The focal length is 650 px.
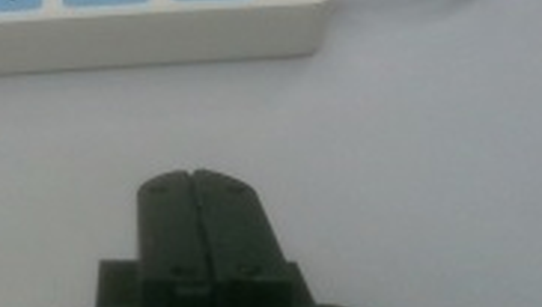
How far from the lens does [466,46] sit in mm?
307

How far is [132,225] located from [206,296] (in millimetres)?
147

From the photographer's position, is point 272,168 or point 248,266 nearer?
point 248,266

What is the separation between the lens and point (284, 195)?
239 mm

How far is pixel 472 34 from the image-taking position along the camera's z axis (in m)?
0.314

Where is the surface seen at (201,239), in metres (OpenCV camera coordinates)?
(-0.010, 0.012, 0.089)

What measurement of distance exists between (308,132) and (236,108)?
0.029 metres

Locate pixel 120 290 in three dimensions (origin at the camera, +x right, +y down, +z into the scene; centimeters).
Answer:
(-2.0, 1.8, 8.3)

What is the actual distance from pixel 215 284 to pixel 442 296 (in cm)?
16.0

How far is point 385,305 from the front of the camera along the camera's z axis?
8.59 inches

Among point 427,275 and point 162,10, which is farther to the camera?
point 162,10

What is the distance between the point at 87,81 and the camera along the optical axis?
0.259 m

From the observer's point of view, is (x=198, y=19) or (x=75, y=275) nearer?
(x=75, y=275)

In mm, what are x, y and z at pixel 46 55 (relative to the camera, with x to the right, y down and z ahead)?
(-90, -40, 249)

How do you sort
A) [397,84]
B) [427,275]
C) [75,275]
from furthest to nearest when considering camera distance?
[397,84]
[427,275]
[75,275]

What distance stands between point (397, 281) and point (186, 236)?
14.8cm

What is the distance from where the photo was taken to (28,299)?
195mm

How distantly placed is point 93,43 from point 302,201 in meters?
0.102

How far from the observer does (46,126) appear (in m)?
0.242

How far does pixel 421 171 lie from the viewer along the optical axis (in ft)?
0.844

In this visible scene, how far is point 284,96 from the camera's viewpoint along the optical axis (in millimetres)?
271

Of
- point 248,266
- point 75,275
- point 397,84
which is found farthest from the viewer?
point 397,84

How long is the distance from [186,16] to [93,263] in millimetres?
104
